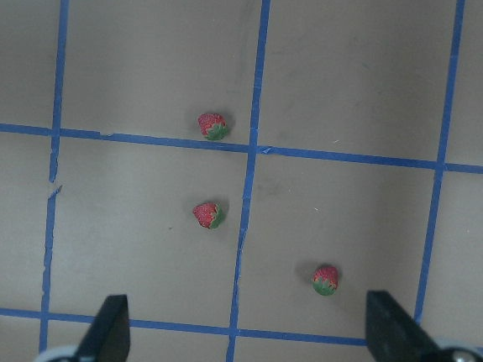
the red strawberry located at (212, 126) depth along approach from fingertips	12 inches
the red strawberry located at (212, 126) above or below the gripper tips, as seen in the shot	Above
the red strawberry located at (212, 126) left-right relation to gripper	Left
